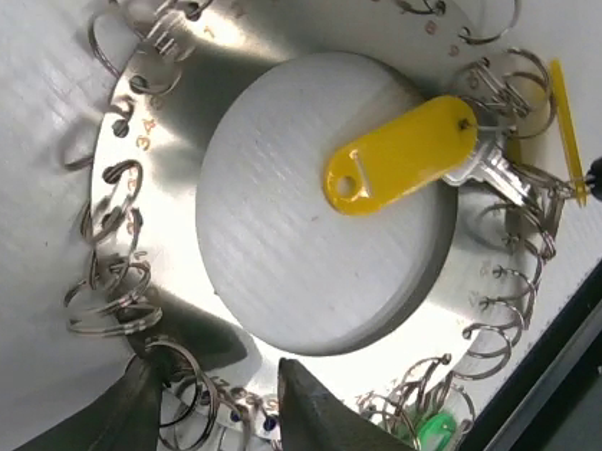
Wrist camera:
[request] Please tell me how long the yellow-tagged key at x=403, y=155 is.
[reply] 2.0 inches.
[request] How much is the width of the yellow-tagged key at x=403, y=155?
[reply] 0.8 inches.
